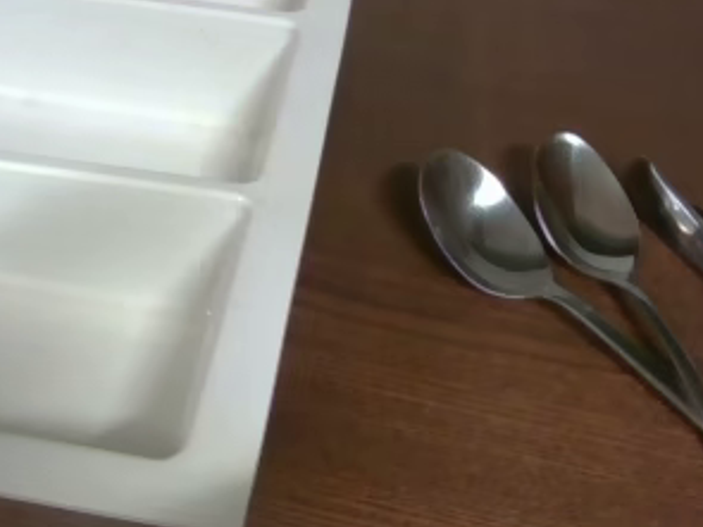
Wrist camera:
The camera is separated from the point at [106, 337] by 255 millimeters.
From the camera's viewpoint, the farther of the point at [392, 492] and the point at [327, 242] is the point at [327, 242].
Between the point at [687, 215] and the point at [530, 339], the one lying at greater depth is the point at [687, 215].
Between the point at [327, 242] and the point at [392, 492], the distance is 105 millimeters.
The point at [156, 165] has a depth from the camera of 313 millimeters.
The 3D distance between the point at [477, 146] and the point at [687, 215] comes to 89 millimeters.
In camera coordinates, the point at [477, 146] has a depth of 351 millimeters.
